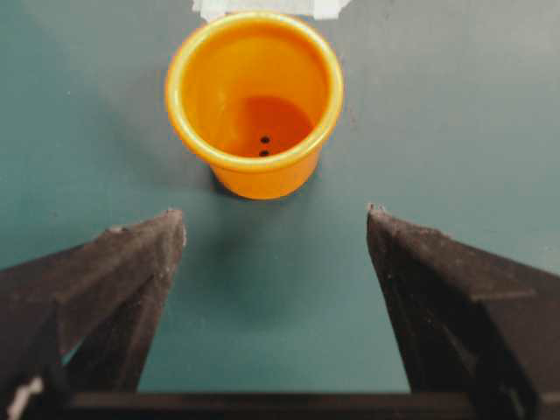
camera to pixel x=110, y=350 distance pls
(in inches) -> approximately 5.1 inches
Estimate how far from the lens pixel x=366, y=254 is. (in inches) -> approximately 8.8 inches
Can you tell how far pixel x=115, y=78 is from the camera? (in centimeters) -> approximately 25.6 centimeters
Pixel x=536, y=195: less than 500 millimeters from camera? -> yes
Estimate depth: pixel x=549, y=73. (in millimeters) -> approximately 252 millimeters
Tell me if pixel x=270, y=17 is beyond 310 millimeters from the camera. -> no
